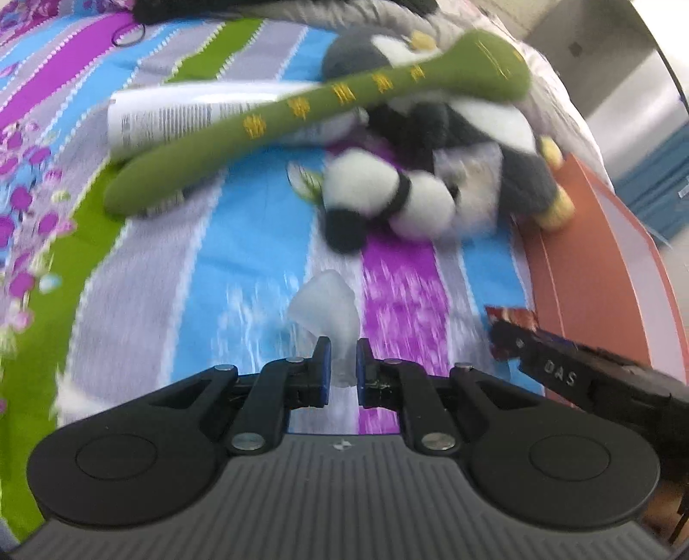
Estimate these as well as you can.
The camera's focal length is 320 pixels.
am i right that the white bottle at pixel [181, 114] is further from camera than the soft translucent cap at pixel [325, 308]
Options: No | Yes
Yes
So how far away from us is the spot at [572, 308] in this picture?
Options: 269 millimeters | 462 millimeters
269 millimeters
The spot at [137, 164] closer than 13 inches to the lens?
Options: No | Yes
Yes
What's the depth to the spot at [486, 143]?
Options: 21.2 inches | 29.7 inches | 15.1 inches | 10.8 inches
10.8 inches
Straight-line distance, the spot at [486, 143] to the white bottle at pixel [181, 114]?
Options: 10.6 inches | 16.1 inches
10.6 inches
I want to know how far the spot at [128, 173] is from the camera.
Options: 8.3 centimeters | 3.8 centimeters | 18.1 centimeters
18.1 centimeters
